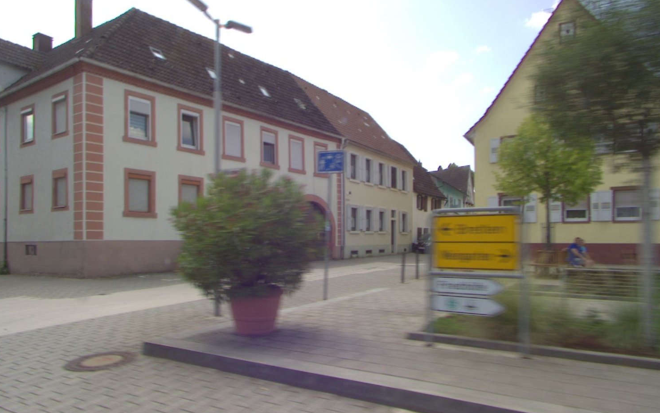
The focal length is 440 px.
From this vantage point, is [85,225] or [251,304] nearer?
[251,304]

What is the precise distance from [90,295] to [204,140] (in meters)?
9.31

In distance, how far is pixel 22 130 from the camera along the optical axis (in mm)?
17152

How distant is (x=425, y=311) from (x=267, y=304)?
349cm

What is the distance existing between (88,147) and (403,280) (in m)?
11.4

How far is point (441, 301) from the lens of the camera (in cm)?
501

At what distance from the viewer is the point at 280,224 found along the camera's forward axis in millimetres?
5269

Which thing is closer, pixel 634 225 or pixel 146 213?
pixel 146 213

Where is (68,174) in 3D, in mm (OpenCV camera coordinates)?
(-9297, -1092, 15109)

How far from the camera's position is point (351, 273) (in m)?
17.7

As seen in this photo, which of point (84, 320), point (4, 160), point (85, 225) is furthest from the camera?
point (4, 160)

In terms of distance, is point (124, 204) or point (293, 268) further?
point (124, 204)

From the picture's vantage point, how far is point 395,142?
3719 centimetres

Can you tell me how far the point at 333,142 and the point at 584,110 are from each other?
68.4ft

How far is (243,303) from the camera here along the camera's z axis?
5386 mm

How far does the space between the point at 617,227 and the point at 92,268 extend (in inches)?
884

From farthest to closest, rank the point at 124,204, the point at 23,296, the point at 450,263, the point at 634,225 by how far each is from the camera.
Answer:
the point at 634,225, the point at 124,204, the point at 23,296, the point at 450,263

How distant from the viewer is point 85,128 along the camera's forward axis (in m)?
14.7

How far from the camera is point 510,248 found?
4.73 metres

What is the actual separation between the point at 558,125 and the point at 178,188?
1468 centimetres

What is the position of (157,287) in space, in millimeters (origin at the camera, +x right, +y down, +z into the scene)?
(-5046, 2257, 12348)

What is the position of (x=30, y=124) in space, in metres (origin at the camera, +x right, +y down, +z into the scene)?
(-12.15, -3.19, 17.21)

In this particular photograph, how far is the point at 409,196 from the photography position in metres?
35.2
